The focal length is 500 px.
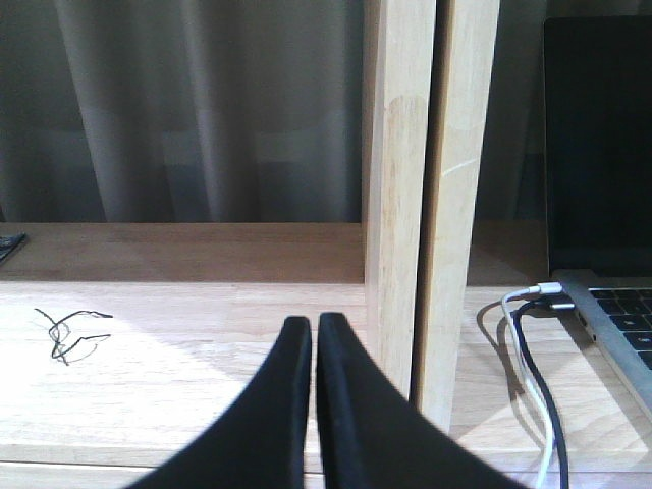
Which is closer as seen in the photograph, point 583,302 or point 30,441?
point 30,441

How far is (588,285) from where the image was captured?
16.23 inches

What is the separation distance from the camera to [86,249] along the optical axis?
530 millimetres

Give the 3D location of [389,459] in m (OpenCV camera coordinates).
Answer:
(0.009, 0.030, 0.063)

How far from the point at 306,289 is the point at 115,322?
159 millimetres

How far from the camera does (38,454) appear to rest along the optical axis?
30.7 cm

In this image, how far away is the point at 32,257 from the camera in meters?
0.517

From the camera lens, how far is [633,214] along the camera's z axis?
0.436 meters

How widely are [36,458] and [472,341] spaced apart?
299mm

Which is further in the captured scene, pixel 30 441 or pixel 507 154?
pixel 507 154

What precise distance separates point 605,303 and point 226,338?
0.292 meters

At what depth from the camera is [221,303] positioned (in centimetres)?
43.2

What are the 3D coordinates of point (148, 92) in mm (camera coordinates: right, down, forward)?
(-194, -153, 592)

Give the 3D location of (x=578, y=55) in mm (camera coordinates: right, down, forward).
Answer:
(227, -145, 438)

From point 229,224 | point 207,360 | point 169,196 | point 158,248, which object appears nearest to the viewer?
point 207,360

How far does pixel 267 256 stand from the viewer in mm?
505

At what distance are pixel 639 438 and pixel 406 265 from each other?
0.187 metres

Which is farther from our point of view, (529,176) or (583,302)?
(529,176)

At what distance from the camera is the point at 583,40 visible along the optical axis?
0.437 meters

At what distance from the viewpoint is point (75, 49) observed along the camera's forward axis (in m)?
0.560

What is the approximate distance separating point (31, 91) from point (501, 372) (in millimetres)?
600

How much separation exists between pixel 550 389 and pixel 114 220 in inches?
20.37

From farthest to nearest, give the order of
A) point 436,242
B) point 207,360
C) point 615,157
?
point 615,157 → point 207,360 → point 436,242
